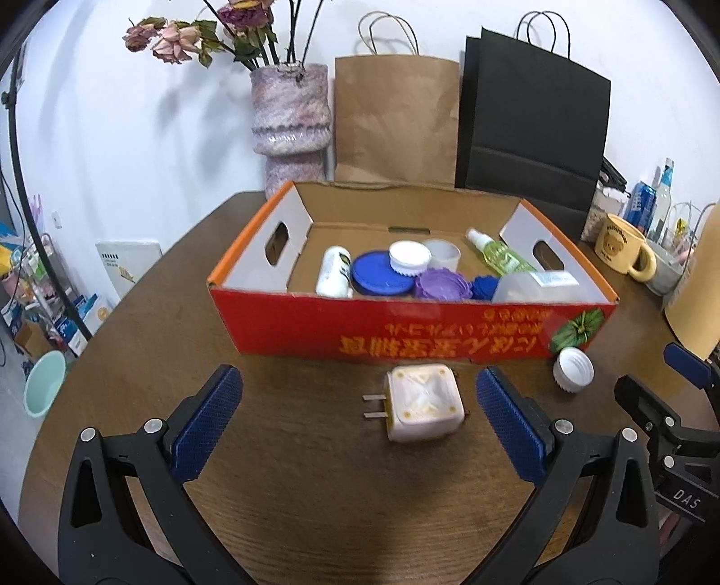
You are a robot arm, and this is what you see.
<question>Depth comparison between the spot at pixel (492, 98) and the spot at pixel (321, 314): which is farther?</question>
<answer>The spot at pixel (492, 98).</answer>
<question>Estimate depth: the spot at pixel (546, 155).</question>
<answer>Approximately 32.1 centimeters.</answer>
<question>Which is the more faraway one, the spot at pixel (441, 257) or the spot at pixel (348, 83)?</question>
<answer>The spot at pixel (348, 83).</answer>
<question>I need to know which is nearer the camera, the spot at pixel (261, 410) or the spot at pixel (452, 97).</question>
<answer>The spot at pixel (261, 410).</answer>
